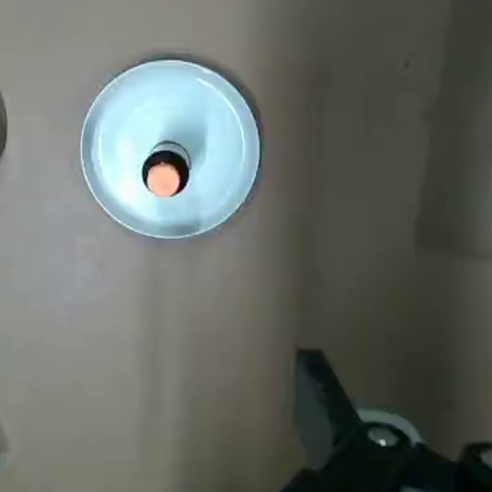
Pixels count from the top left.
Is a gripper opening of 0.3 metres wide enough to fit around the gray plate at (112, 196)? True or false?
True
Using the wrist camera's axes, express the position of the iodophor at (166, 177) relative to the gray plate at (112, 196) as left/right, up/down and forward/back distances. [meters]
Right by 0.059 metres, up by 0.018 metres and back by 0.101 metres
